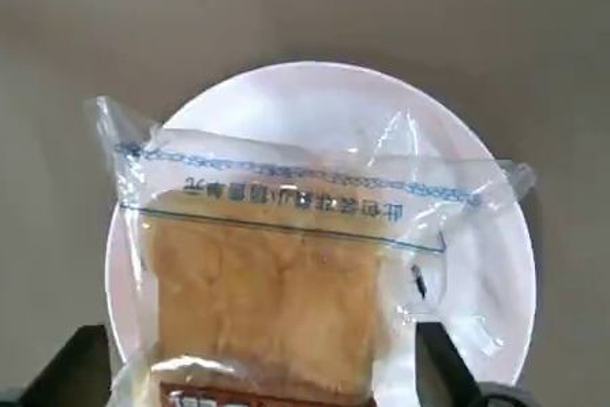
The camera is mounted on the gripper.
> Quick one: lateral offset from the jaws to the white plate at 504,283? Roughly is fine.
Right: 92 mm
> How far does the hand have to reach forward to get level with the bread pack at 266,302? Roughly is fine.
Around 23 mm
